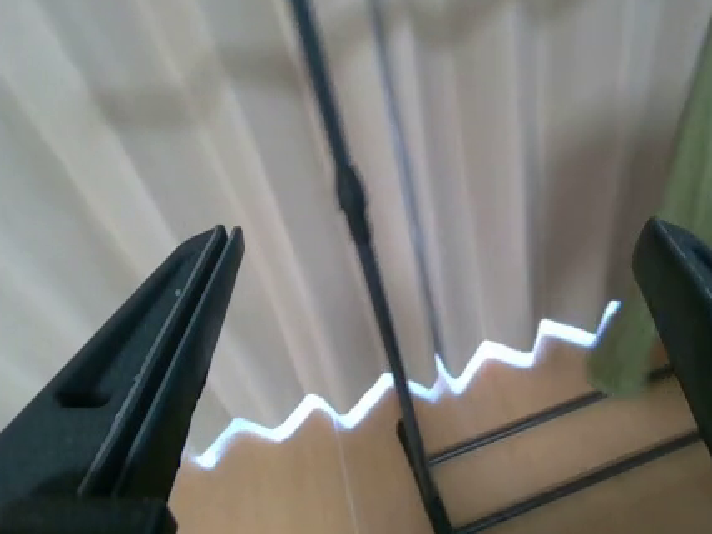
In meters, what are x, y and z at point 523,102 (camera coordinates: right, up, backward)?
(0.252, 0.248, -0.796)

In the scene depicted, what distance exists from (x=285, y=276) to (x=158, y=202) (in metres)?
0.239

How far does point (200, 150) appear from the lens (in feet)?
2.478

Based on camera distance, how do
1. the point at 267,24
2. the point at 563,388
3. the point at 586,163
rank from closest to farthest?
1. the point at 267,24
2. the point at 586,163
3. the point at 563,388

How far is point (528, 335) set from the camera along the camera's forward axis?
1.202m

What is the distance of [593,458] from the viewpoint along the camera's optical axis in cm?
110.1

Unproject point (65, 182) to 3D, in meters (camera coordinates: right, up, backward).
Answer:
(-0.387, 0.114, -0.752)

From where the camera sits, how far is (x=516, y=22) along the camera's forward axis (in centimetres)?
70.9

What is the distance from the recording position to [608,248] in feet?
3.455

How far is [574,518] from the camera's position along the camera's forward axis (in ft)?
3.395

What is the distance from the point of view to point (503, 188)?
2.961ft

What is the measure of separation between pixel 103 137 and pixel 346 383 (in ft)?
2.287

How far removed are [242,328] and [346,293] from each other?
0.661ft

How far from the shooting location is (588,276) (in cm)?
109.8

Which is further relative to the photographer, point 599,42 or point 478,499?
point 478,499

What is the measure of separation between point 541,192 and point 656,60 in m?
0.265

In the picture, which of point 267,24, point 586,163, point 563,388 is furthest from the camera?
point 563,388

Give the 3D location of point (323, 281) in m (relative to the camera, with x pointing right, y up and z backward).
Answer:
(-0.055, -0.026, -0.972)

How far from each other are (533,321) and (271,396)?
23.22 inches

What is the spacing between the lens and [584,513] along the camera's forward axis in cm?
103.5

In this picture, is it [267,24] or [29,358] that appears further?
[29,358]

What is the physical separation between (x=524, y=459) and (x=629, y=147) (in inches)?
26.54

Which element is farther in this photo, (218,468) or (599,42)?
(218,468)
